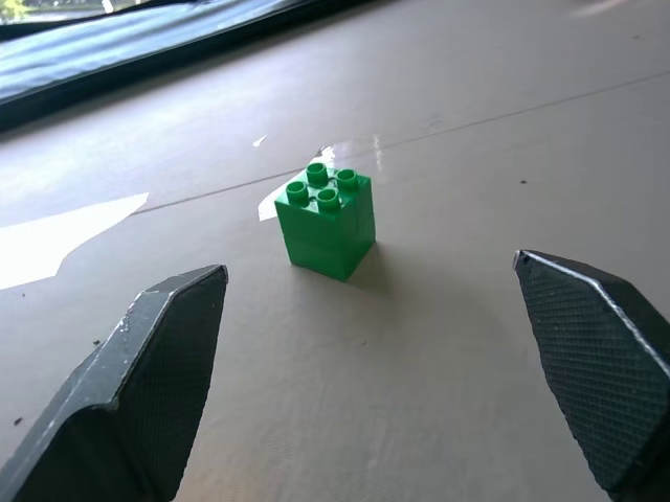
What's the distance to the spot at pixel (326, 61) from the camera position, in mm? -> 392 millimetres.
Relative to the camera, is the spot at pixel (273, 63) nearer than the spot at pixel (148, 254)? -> No.
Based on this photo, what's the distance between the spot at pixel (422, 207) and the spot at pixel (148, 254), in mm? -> 145 millimetres.
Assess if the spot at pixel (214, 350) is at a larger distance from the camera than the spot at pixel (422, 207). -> No.
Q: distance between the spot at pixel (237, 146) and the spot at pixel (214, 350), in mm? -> 228 millimetres.
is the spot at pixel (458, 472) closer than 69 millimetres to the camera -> No.
